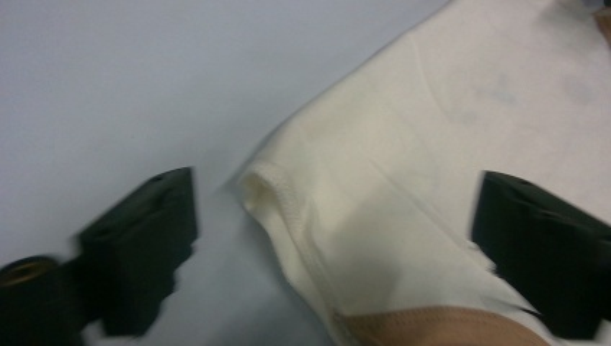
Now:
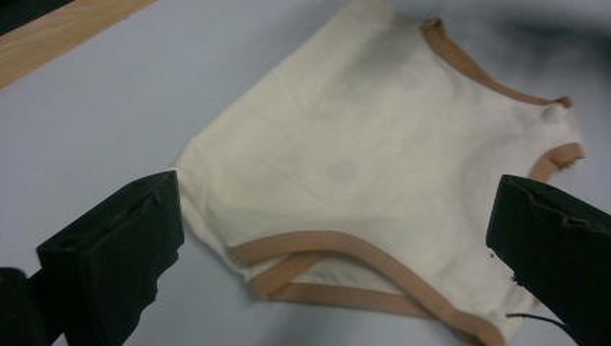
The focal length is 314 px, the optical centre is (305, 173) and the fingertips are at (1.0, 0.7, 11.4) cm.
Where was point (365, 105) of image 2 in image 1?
[523, 114]
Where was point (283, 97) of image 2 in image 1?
[416, 77]
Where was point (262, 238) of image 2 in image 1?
[394, 311]
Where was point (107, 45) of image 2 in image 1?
out of view
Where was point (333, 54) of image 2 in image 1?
[483, 29]
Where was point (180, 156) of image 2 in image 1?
[274, 144]
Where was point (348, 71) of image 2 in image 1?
[501, 58]
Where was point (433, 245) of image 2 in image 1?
out of view
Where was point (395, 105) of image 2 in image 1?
[563, 122]
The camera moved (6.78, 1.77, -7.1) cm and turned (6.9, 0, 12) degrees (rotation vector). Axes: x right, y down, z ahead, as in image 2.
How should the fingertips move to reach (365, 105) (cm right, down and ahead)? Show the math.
Match in image 1: (523, 114)
Lens distortion: small
Without the rotation = (523, 114) rotated by (-6.9, 0, -12) degrees = (505, 109)
Disparity in x = 505 - 365 = 140 px
Pixels from centre = 505 - 305 = 200 px
Depth = (focal length × move right - pixels from centre × move ahead) / disparity = (314 × 6.78 - 200 × (-7.1)) / 140 = (2128.92 - (-1420)) / 140 = 3548.92 / 140 = 25.3 cm
Right of the camera = (x - centre x) × depth / focal length = (365 - 305) × 25.3 / 314 = 4.8 cm
Down from the camera = (y - centre y) × depth / focal length = (105 - 173) × 25.3 / 314 = -5.5 cm
Offset = (right, down, depth) - fingertips = (4.8, -5.5, 25.3) - (1.0, 0.7, 11.4) = (3.8, -6.2, 13.9) cm
Between the fingers? no
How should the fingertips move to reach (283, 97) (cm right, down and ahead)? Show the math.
Match in image 1: (416, 77)
Lens distortion: small
Without the rotation = (416, 77) rotated by (-6.9, 0, -12) degrees = (395, 97)
Disparity in x = 395 - 283 = 112 px
Pixels from centre = 395 - 305 = 90 px
Depth = (focal length × move right - pixels from centre × move ahead) / disparity = (314 × 6.78 - 90 × (-7.1)) / 112 = (2128.92 - (-639)) / 112 = 2767.92 / 112 = 24.7 cm
Right of the camera = (x - centre x) × depth / focal length = (283 - 305) × 24.7 / 314 = -1.7 cm
Down from the camera = (y - centre y) × depth / focal length = (97 - 173) × 24.7 / 314 = -6.0 cm
Offset = (right, down, depth) - fingertips = (-1.7, -6.0, 24.7) - (1.0, 0.7, 11.4) = (-2.7, -6.7, 13.3) cm
Between the fingers? no
